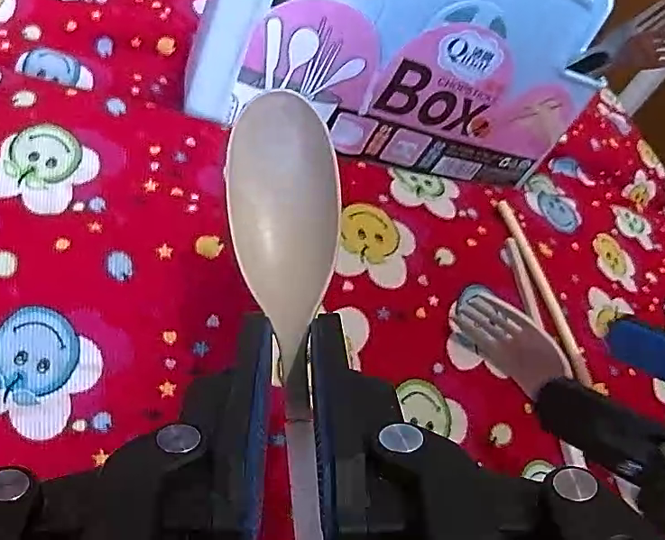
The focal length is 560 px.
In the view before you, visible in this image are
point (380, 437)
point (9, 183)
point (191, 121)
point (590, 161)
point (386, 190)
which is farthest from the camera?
point (590, 161)

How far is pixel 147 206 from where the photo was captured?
17.9cm

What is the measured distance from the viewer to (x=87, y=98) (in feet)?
0.632

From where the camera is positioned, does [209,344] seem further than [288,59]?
No

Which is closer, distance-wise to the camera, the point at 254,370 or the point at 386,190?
the point at 254,370

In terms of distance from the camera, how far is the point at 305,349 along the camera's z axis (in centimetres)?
12.7

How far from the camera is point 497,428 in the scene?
0.188 m

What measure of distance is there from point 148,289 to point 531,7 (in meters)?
0.176

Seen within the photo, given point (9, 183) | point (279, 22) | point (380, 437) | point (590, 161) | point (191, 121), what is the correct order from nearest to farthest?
point (380, 437) < point (9, 183) < point (279, 22) < point (191, 121) < point (590, 161)

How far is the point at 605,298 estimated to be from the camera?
25.9 centimetres

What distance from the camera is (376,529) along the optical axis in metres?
0.071

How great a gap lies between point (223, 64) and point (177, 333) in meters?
0.107

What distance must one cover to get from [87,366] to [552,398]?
13.5 centimetres

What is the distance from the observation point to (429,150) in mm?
248

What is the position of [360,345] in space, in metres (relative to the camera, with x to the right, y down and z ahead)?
(0.009, 0.025, 0.186)

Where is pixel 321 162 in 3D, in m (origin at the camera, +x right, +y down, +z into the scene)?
(-0.003, -0.026, 0.136)

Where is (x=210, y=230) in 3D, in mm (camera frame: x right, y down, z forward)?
(-41, -13, 184)

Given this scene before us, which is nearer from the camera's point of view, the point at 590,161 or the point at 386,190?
the point at 386,190

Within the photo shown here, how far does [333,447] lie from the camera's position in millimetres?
83

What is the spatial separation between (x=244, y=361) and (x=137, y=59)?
19.1 centimetres

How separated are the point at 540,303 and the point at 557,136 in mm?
91

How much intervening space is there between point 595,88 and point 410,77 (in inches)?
4.05

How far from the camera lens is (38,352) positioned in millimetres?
138
